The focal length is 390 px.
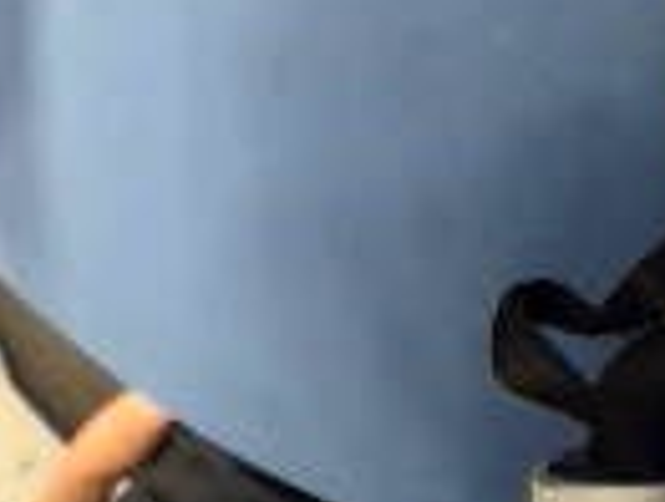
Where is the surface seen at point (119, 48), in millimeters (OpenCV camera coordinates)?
(-78, -72, 117)

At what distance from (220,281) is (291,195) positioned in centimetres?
4.3

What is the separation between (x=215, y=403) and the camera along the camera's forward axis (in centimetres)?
15.9

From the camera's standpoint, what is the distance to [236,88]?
0.106 meters

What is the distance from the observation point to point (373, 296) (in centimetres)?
11.2

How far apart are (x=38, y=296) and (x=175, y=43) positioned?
19.6cm

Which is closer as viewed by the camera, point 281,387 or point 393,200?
point 393,200

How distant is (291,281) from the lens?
12.0cm

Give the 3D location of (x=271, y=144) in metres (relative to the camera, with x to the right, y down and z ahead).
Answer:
(-0.017, -0.030, 0.108)

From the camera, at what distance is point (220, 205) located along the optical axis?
123 millimetres

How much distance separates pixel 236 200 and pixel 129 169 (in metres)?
0.051

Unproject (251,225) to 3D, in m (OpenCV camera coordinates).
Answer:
(-0.024, -0.007, 0.121)

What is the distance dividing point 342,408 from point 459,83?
4.02 inches

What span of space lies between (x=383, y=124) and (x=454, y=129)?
0.017 meters

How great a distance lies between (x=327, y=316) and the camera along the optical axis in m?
0.120

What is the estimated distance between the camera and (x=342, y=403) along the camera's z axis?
0.131 m

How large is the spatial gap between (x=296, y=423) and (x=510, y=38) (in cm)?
13.5

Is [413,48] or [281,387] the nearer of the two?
[413,48]

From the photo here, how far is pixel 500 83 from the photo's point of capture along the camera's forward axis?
82 mm

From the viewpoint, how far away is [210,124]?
0.113 meters
